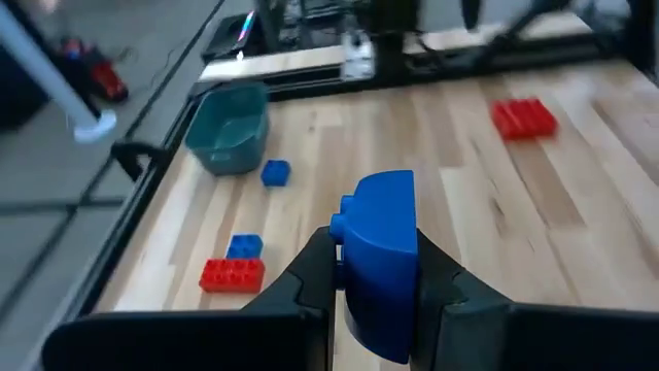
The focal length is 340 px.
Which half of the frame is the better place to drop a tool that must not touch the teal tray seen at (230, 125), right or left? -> right
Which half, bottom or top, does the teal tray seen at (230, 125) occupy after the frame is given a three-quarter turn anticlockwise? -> top
